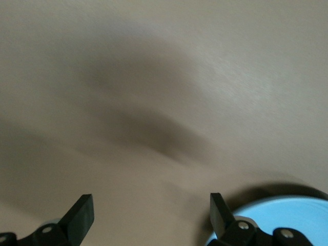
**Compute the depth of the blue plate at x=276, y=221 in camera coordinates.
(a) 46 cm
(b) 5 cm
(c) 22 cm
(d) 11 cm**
c

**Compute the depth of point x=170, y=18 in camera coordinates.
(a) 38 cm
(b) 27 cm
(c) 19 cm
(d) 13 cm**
c

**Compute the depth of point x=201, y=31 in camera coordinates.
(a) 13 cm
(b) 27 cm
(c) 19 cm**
c

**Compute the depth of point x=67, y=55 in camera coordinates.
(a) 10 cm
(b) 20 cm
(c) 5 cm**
b

